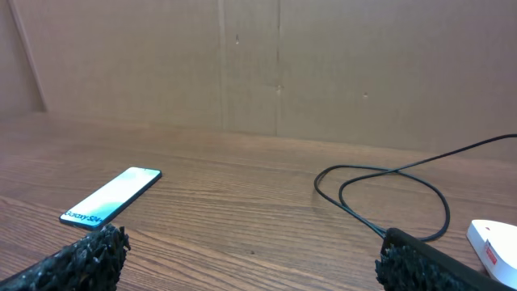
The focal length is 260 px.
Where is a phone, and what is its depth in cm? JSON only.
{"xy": [98, 209], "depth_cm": 39.9}
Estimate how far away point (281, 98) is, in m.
0.625
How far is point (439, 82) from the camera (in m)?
0.512
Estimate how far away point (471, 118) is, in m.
0.518
